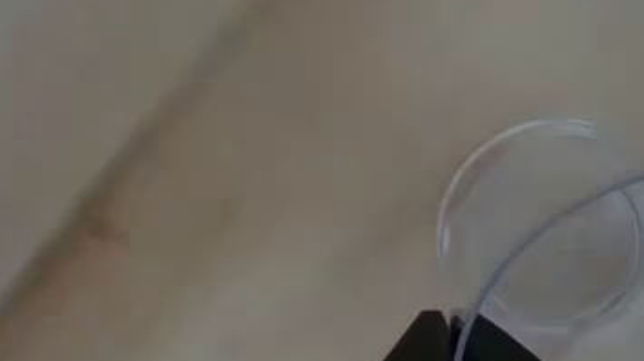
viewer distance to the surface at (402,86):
16.9 cm
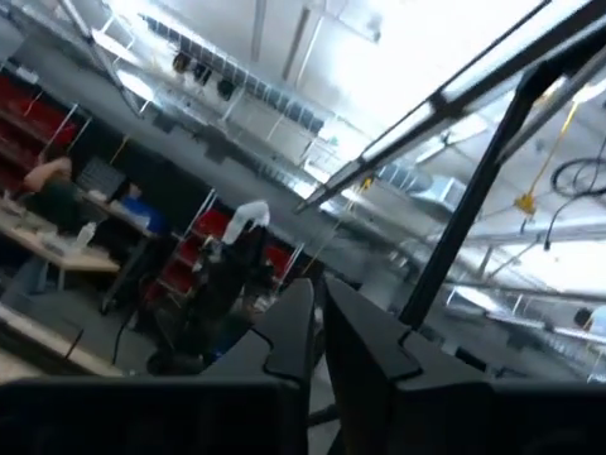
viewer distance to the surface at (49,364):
75.0 cm
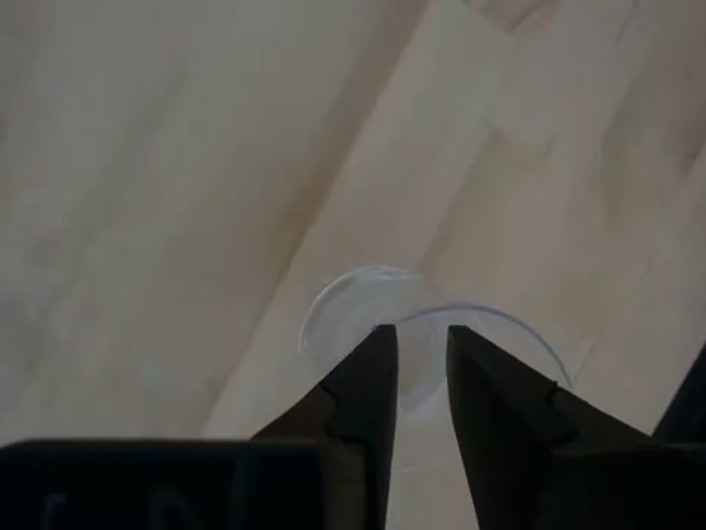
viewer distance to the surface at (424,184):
19.5 cm
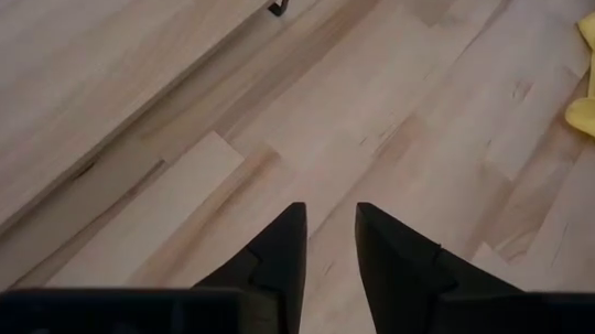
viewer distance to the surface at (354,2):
40.5 cm
